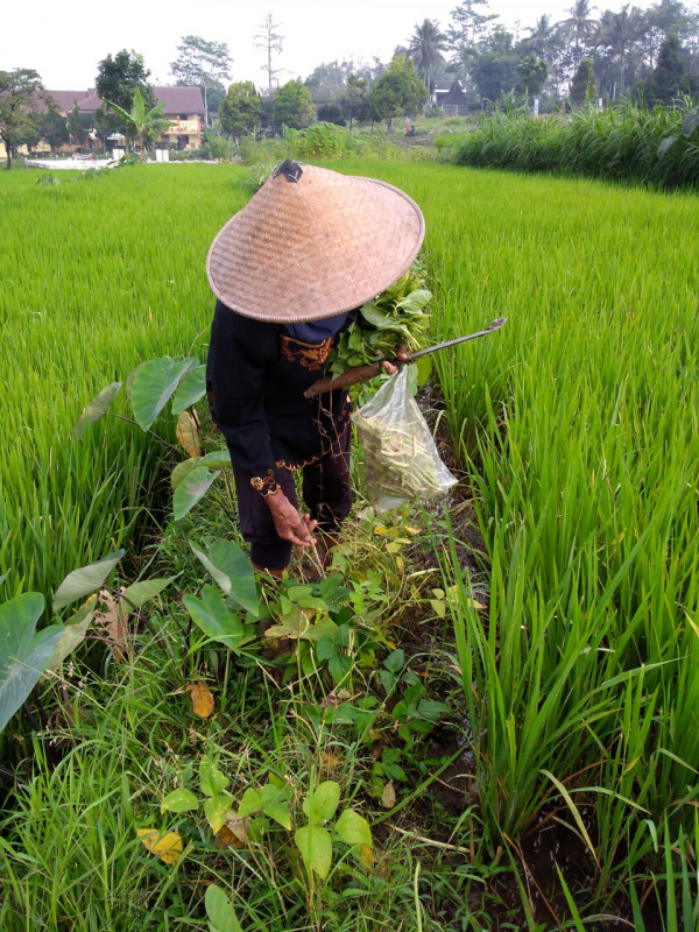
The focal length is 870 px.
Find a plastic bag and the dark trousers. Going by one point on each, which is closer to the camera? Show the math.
Plastic bag: pixel (399, 447), depth: about 205.0 cm
Dark trousers: pixel (315, 496), depth: about 239.9 cm
Comparison: 205.0 < 239.9
Answer: plastic bag
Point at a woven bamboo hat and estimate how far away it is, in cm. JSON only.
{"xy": [313, 245], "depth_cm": 172.4}
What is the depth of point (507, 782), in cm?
161.1
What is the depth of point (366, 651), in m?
2.033
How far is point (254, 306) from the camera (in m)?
1.703
